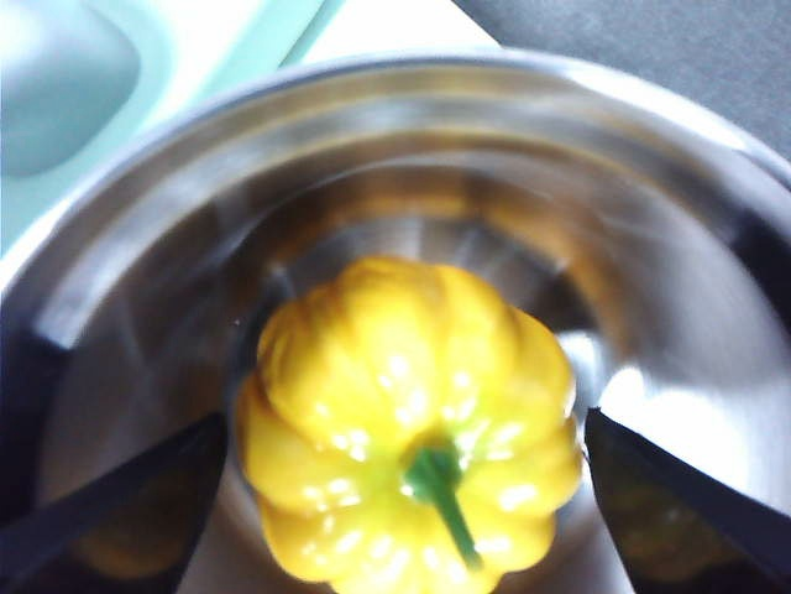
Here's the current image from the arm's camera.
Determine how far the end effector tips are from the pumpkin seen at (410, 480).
about 0.7 inches

